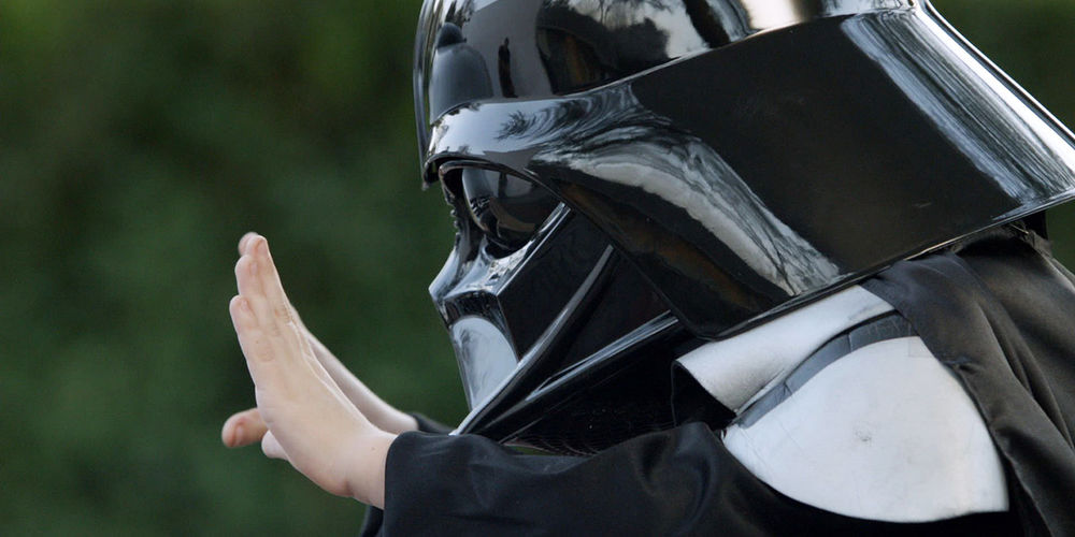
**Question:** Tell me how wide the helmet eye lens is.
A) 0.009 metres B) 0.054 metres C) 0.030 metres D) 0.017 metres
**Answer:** B

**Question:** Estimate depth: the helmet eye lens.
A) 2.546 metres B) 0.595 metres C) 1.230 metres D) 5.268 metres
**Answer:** C

